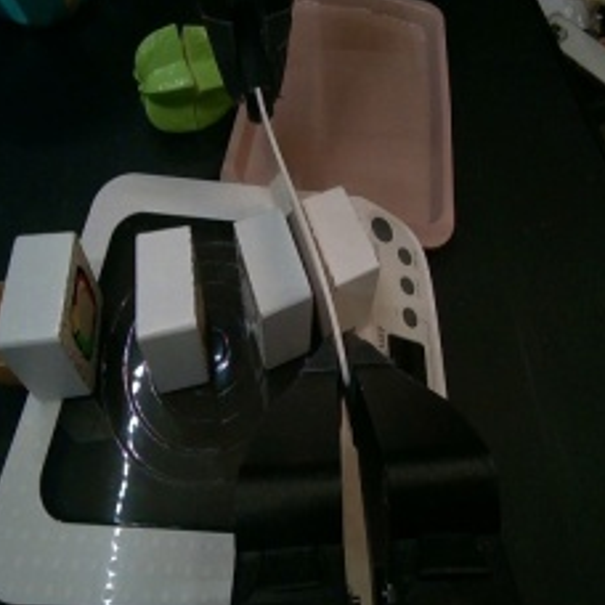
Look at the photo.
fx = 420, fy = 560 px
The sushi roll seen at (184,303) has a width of 2.2 cm.
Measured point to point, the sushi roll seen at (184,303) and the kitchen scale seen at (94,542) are 7.3 cm apart.
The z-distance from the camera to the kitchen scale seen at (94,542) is 14.9 cm.
